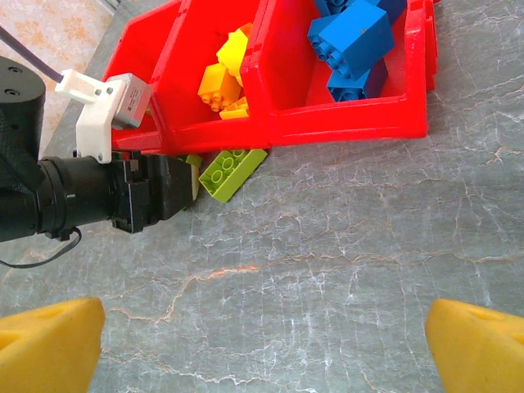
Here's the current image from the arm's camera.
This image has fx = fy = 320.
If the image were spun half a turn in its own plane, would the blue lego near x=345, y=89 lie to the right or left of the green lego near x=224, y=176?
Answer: left
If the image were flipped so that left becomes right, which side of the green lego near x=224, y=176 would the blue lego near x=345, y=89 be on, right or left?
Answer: left
